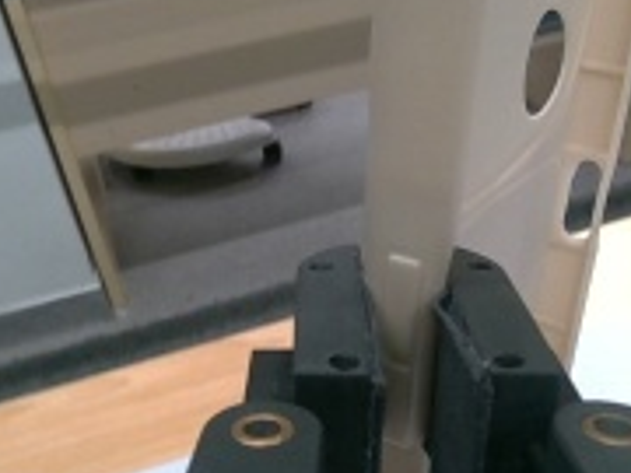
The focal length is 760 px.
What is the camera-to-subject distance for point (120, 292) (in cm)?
148.0

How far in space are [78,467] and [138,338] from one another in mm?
1096

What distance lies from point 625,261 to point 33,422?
0.338m

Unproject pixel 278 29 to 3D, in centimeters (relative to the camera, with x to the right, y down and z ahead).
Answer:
(-6.4, -35.8, 133.7)

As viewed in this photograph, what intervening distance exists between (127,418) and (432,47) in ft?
1.110

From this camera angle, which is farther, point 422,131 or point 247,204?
point 247,204

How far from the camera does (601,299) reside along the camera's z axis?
0.413 metres

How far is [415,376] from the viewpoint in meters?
0.096

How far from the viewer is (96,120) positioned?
132.2 cm

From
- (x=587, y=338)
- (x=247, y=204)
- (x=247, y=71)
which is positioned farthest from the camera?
(x=247, y=204)

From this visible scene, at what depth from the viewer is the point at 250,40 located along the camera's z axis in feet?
4.366

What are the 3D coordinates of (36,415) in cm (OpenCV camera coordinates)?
(-14.4, 9.3, 39.0)

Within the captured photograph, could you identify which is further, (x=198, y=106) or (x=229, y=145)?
(x=229, y=145)

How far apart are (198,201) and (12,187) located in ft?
1.934

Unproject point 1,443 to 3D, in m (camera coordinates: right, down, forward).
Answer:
(-0.158, 0.104, 0.378)

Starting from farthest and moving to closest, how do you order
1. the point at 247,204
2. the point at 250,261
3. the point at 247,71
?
the point at 247,204
the point at 250,261
the point at 247,71

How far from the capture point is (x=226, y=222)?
1.738 m

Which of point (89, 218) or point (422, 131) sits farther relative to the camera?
point (89, 218)

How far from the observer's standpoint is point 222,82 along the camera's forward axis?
135.8cm

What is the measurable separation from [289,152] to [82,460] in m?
1.648

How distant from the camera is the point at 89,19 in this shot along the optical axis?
1.231 m

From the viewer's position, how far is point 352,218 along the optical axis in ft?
5.525

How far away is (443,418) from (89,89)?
1.291 m
